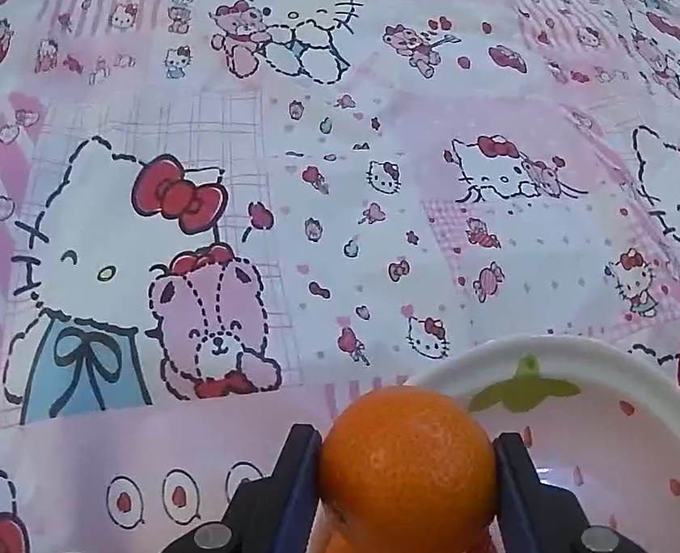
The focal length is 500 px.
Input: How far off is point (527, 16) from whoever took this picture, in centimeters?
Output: Looks like 32.9 centimeters.
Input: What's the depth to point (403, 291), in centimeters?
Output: That's 20.3 centimeters.
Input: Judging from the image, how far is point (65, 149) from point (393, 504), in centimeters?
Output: Roughly 21.6 centimeters in a straight line.
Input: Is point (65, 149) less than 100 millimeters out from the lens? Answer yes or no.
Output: no
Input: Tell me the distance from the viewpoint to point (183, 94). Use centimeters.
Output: That's 24.1 centimeters.
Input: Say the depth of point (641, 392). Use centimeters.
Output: It's roughly 18.6 centimeters from the lens.
